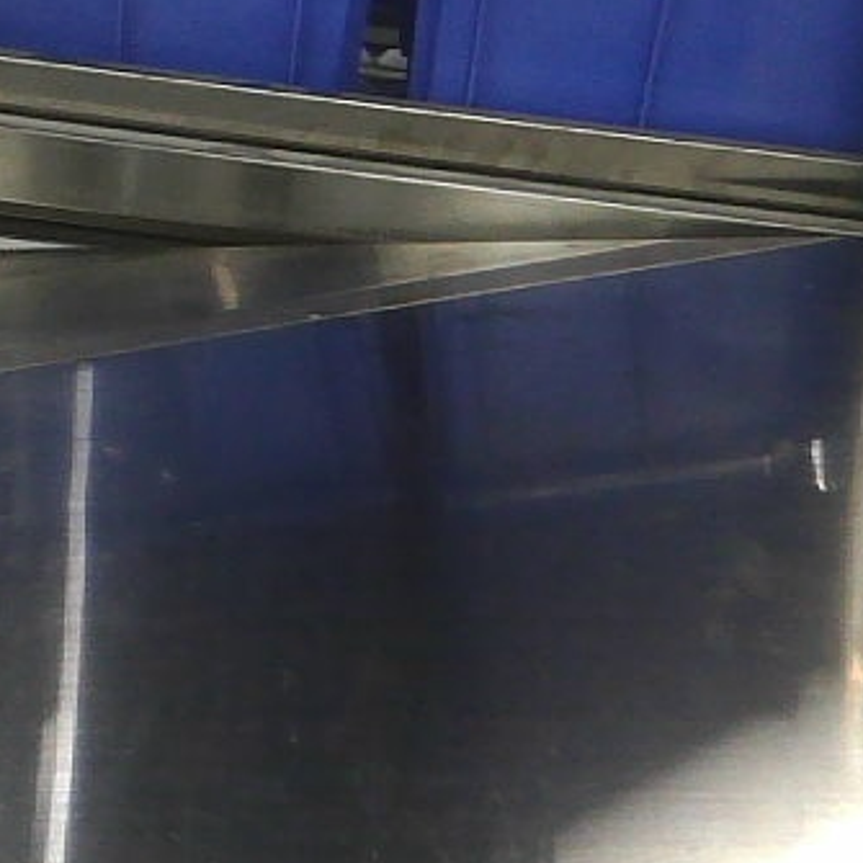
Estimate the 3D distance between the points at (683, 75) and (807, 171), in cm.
8.8
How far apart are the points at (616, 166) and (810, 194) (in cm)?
10.9
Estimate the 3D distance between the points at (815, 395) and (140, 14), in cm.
46.4
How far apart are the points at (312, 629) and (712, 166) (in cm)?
46.3
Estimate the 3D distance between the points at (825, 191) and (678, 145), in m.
0.085
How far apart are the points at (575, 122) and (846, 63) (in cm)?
15.5
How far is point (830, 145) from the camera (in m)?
0.735
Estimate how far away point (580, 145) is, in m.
0.703
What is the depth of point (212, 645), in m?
0.332
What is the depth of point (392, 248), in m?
0.680
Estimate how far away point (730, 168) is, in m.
0.706
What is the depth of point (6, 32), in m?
0.734
